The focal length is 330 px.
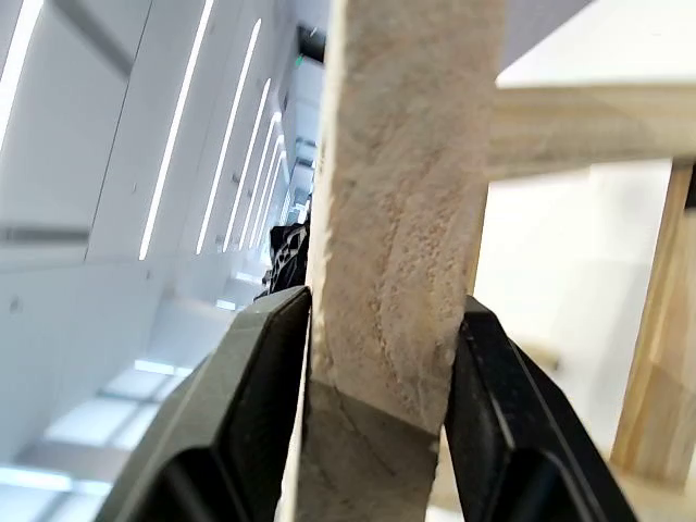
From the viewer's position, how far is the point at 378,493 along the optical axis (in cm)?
8.0

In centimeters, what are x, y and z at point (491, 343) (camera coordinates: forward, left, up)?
(6.6, -2.6, -1.3)

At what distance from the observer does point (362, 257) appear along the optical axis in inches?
2.73

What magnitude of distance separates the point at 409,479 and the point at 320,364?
0.119 feet

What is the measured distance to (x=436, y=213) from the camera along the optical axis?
0.226 feet

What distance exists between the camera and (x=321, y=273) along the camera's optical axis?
0.231 ft

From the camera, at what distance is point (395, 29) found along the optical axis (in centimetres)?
6.4

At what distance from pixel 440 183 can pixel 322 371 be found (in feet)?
0.155

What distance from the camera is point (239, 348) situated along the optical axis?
0.206 ft

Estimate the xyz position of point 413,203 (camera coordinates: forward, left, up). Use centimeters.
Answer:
(6.8, -1.1, 1.5)

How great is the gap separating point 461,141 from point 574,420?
0.185 ft

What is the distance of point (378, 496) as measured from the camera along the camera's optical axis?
0.080 m

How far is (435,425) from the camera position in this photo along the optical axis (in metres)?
0.075

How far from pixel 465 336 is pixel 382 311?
1.8 cm

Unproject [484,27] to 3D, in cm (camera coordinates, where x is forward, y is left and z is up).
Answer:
(6.5, -2.4, 4.9)

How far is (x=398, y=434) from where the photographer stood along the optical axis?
76 millimetres

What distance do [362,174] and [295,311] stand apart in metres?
0.036

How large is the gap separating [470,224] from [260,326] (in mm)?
48
